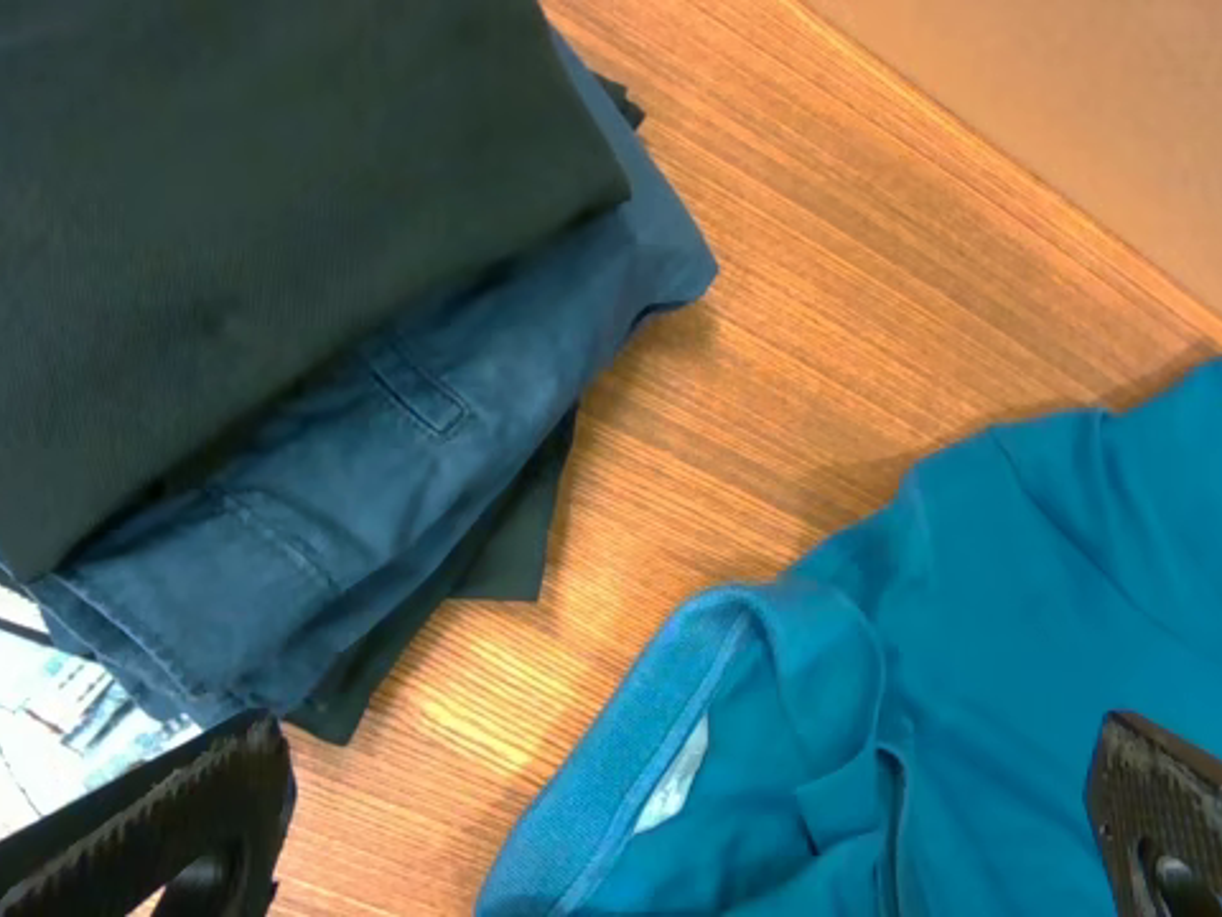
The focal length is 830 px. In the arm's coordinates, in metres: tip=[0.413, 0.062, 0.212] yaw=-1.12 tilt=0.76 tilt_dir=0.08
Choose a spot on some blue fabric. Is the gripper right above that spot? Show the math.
Blue fabric: pixel (1098, 569)
Going straight down, the gripper lands at: (493, 689)
Gap right in the picture ≈ 0.286 m
Gap up in the picture ≈ 0.055 m
Picture right, in the arm's axes = (cos(yaw), sin(yaw)) = (cos(-1.12), sin(-1.12)) = (0.436, -0.900)
Picture up, in the arm's axes = (-sin(yaw), cos(yaw)) = (0.900, 0.436)
Move = gap right × picture right + gap up × picture up = 0.286 × (0.436, -0.900) + 0.055 × (0.900, 0.436) = (0.174, -0.233) m
New position = tip + move = (0.413, 0.062) + (0.174, -0.233) = (0.587, -0.171) m
Distance to move = √(0.174² + (-0.233)²) = 0.291 m
Lined up (within 0.02 m)? 0.291 ≥ 0.02, so no
